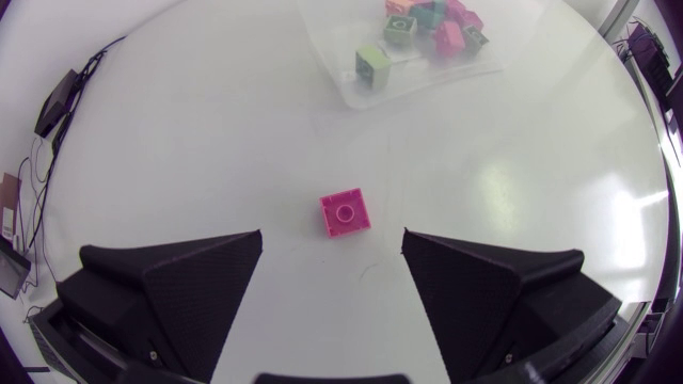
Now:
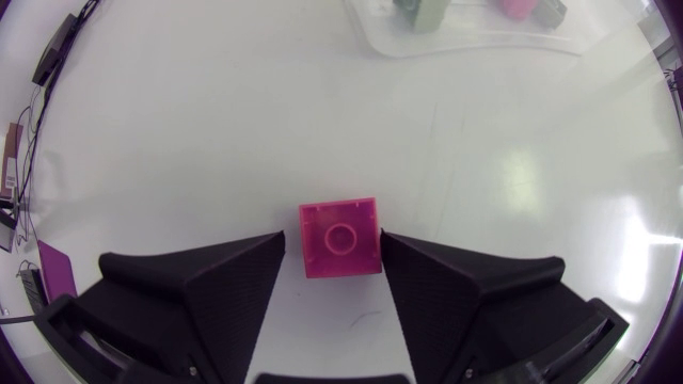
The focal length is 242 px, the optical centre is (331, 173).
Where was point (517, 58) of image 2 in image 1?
[444, 89]
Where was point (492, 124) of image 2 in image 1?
[428, 137]
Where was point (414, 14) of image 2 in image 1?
[371, 78]
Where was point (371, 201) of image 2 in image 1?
[358, 190]
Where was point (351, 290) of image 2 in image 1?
[356, 251]
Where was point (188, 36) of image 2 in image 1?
[214, 100]
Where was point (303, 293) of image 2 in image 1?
[326, 260]
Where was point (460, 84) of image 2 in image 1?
[404, 117]
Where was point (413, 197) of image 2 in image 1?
[384, 189]
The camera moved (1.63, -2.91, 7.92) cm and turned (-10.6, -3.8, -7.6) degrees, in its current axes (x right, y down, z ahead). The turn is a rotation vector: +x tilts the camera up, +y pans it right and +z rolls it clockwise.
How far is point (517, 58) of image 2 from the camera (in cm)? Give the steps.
Match in image 1: (444, 89)
Lens distortion: too large to triangulate
Depth: about 11.7 cm
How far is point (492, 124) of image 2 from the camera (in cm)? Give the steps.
Match in image 1: (428, 137)
Lens distortion: too large to triangulate
Depth: about 11.4 cm
